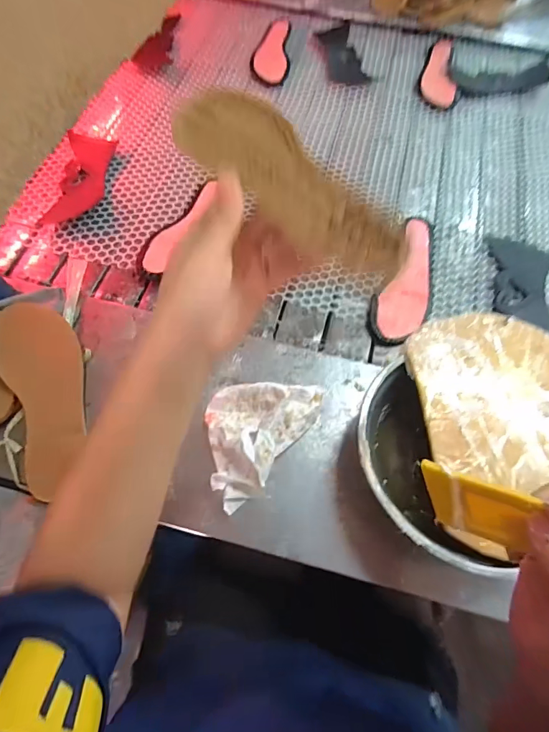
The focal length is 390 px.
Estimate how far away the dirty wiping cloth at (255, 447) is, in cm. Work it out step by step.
Endpoints: (319, 387), (223, 510)
Physical size ≈ 17.0 cm
Apparent size = √((319 − 223)² + (510 − 387)²) = 156 px
Depth = focal length × physical size / apparent size = 390 × 17.0 / 156 = 42.5 cm
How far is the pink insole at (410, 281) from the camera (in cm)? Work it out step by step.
Endpoints: (428, 224), (379, 339)
Physical size ≈ 18.0 cm
Apparent size = √((428 − 379)² + (339 − 224)²) = 125 px
Depth = focal length × physical size / apparent size = 390 × 18.0 / 125 = 56.2 cm
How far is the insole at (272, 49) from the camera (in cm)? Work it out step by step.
Endpoints: (274, 21), (271, 87)
Physical size ≈ 13.6 cm
Apparent size = √((274 − 271)² + (87 − 21)²) = 66 px
Depth = focal length × physical size / apparent size = 390 × 13.6 / 66 = 80.4 cm
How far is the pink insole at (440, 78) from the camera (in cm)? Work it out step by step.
Endpoints: (437, 41), (445, 110)
Physical size ≈ 14.0 cm
Apparent size = √((445 − 437)² + (110 − 41)²) = 69 px
Depth = focal length × physical size / apparent size = 390 × 14.0 / 69 = 79.1 cm
